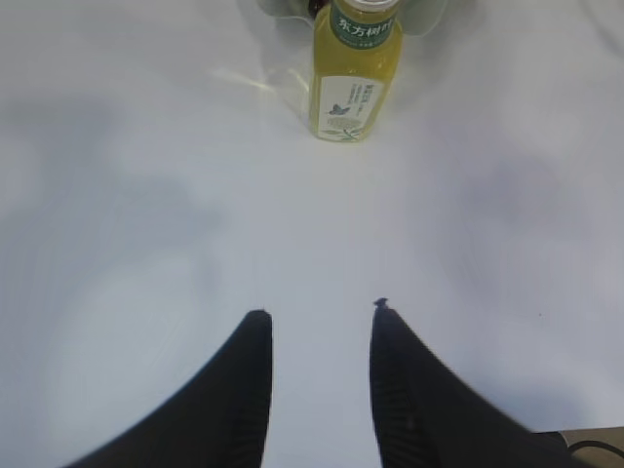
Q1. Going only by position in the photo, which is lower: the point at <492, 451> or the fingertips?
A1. The point at <492, 451>.

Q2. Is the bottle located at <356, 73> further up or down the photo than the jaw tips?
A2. Up.

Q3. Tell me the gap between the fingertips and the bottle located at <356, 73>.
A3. 24.4 centimeters.

